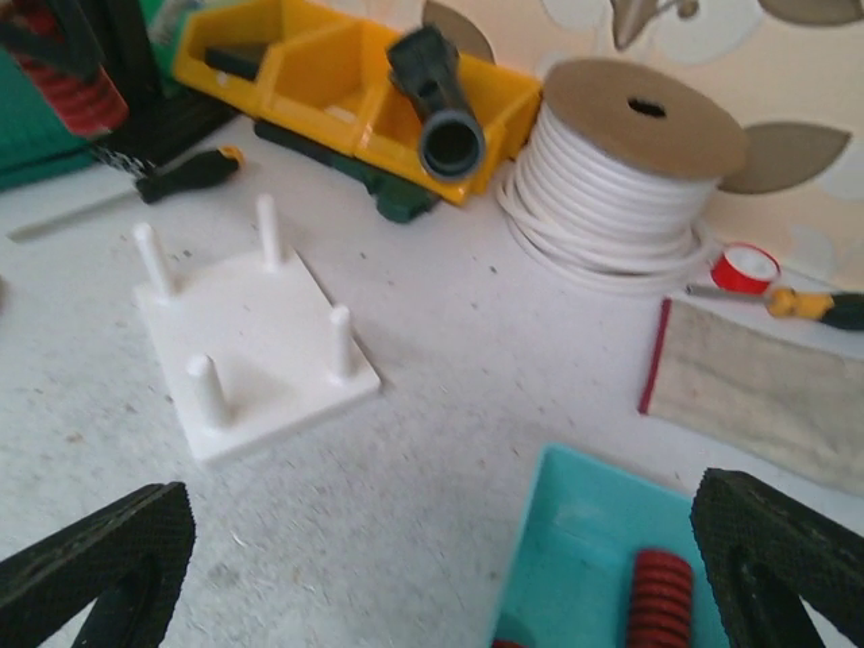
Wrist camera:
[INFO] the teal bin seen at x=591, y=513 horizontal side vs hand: right
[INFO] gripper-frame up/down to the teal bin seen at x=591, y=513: down 0.148 metres
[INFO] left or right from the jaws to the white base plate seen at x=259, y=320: left
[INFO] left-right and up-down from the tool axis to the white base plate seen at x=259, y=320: left 0.124 metres, down 0.093 metres
